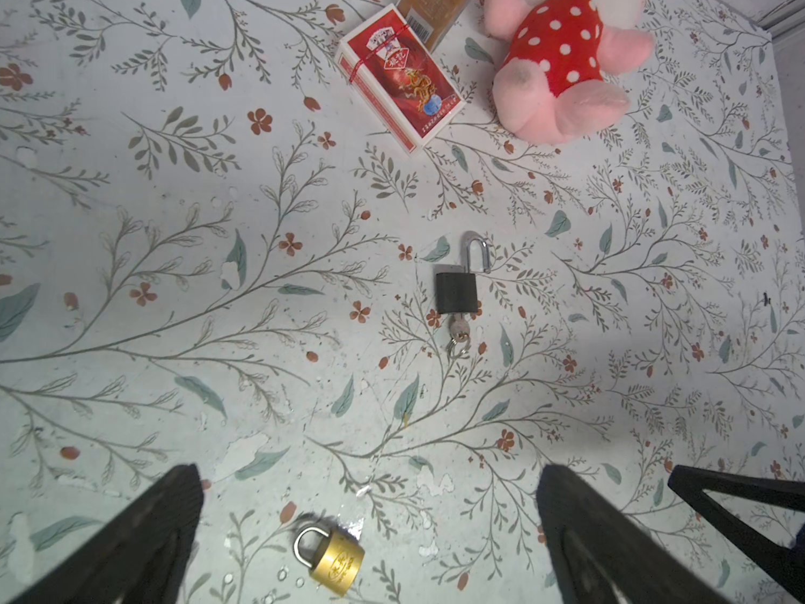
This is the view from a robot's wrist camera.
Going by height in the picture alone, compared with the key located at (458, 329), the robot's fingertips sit lower.
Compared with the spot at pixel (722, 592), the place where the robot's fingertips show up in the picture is higher.
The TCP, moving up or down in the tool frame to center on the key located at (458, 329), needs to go 6.1 cm down.
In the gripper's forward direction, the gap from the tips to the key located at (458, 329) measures 15.8 cm.
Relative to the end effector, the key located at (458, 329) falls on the right.
